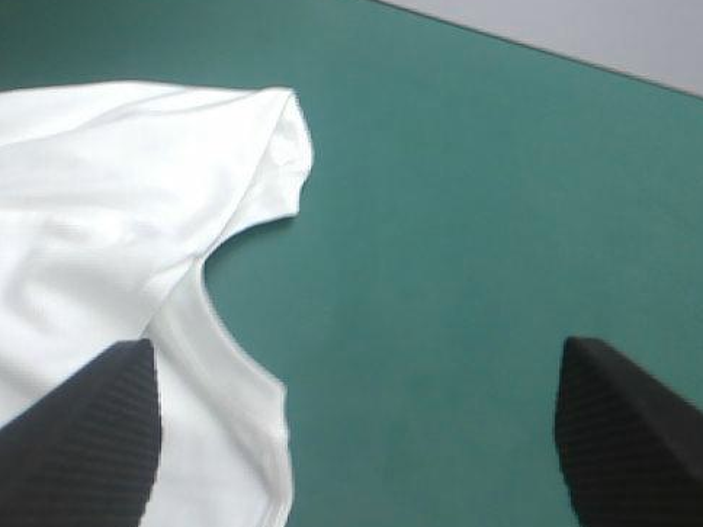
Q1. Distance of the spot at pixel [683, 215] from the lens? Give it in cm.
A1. 45.6

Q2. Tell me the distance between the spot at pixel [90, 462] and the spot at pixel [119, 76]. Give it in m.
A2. 0.338

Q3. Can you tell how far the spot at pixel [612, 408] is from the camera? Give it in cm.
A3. 10.2

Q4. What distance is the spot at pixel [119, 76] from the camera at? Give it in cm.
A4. 39.4

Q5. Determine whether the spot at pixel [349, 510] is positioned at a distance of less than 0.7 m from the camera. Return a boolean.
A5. true

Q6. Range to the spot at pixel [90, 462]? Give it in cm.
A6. 9.6

